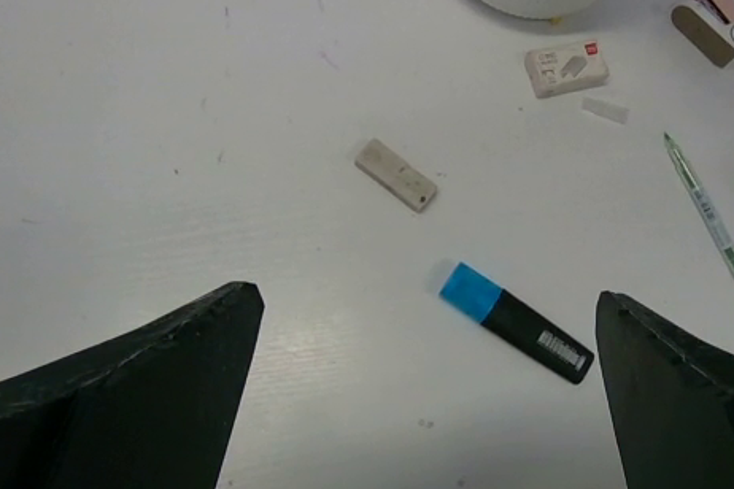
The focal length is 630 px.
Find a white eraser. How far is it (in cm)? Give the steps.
Pixel: (571, 67)
Edges: (529, 76), (602, 60)
Apparent size = √((602 − 529)² + (76 − 60)²) = 75 px
True size ≈ 5.4 cm
Distance = focal length × true size / apparent size = 630 × 5.4 / 75 = 45.4 cm
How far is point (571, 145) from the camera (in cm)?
44.1
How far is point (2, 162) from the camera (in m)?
0.376
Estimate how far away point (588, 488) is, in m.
0.384
